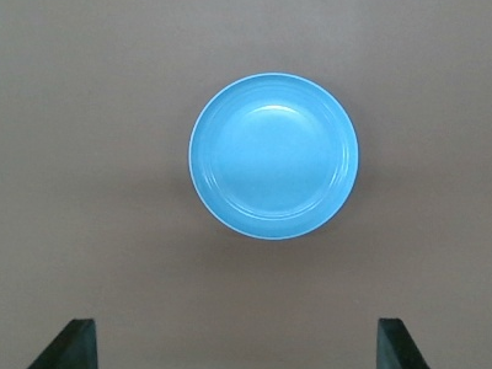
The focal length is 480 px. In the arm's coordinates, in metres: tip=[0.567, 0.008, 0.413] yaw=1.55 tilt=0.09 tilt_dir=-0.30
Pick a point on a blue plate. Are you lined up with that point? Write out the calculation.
Blue plate: pixel (273, 143)
Spot straight below the gripper: (268, 141)
Gap right in the picture ≈ 0.006 m
Gap up in the picture ≈ -0.003 m
Picture right, in the arm's axes = (cos(yaw), sin(yaw)) = (cos(1.55), sin(1.55)) = (0.021, 1.000)
Picture up, in the arm's axes = (-sin(yaw), cos(yaw)) = (-1.000, 0.021)
Move = gap right · picture right + gap up · picture up = 0.006 · (0.021, 1.000) + (-0.003) · (-1.000, 0.021) = (0.003, 0.006) m
New position = tip + move = (0.567, 0.008) + (0.003, 0.006) = (0.570, 0.014) m
Distance to move = √(0.003² + 0.006²) = 0.007 m
Lined up (within 0.02 m)? 0.007 < 0.02, so yes
